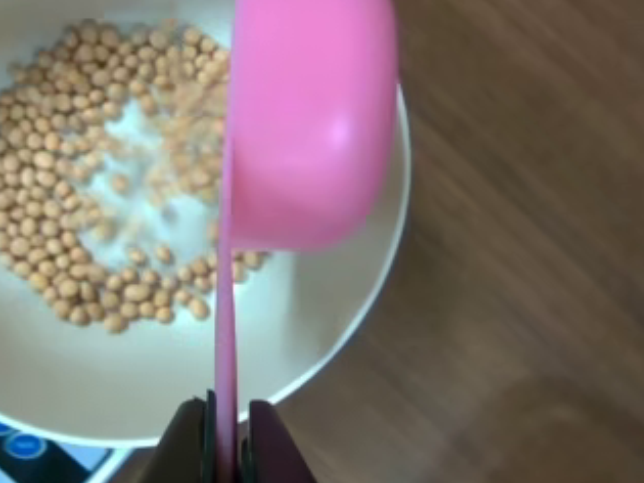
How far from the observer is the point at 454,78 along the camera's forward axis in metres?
0.315

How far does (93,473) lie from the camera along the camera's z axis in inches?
10.38

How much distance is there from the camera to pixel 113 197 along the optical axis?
0.243 meters

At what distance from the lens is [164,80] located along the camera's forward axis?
0.798ft

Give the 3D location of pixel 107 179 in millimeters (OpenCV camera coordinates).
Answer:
(-81, -23, 242)

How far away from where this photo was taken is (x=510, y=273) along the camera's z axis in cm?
32.1

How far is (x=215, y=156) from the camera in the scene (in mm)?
245

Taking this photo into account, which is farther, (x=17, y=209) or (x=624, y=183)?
(x=624, y=183)

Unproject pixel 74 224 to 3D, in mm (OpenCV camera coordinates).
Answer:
(-92, -6, 238)

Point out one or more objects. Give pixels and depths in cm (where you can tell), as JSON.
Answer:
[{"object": "pink scoop", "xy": [307, 91]}, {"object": "beans", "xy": [62, 211], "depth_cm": 23.6}]

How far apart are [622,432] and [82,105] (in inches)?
11.09

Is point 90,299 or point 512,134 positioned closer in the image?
point 90,299

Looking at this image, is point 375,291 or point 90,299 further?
point 90,299

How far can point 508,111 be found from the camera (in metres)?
0.321

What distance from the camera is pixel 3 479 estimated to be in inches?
10.20

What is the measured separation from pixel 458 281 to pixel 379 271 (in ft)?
0.402

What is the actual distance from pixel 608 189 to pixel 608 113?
0.036 metres
